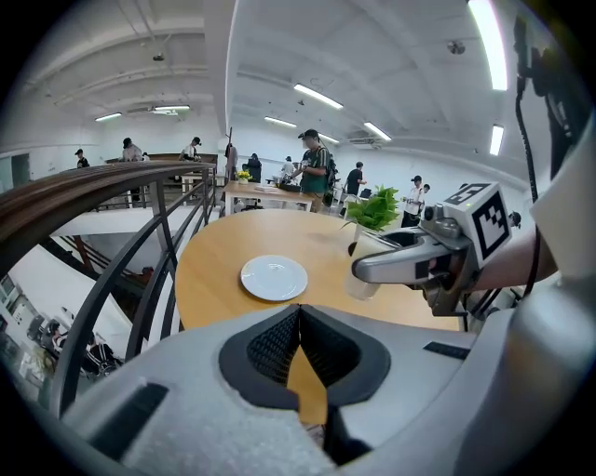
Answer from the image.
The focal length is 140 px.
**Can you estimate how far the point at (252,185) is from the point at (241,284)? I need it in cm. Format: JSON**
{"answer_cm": 176.4}

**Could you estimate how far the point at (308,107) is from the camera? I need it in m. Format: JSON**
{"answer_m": 3.835}

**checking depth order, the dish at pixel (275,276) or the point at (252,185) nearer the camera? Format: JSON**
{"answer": "dish at pixel (275,276)"}

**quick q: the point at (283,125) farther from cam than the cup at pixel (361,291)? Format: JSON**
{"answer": true}

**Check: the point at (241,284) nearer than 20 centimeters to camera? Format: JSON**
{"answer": false}

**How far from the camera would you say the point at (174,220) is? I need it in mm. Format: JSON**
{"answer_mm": 1971}

